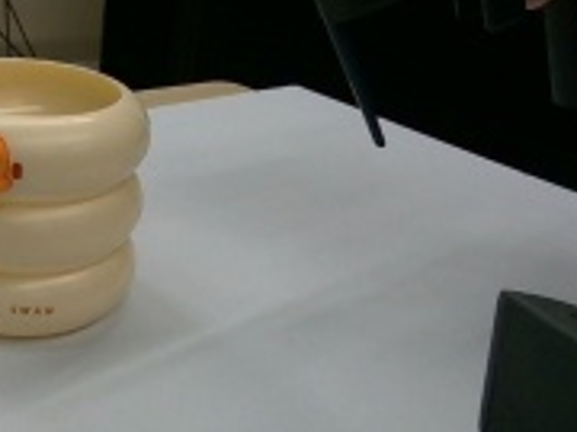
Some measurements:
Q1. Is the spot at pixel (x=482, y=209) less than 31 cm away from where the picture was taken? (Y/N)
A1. N.

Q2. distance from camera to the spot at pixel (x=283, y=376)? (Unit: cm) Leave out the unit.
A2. 30.4

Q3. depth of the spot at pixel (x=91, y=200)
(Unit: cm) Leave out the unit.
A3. 27.2

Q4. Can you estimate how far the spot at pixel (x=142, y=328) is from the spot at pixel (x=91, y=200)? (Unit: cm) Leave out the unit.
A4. 7.2

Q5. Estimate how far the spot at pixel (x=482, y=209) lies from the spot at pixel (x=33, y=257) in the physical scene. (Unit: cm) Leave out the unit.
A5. 36.0

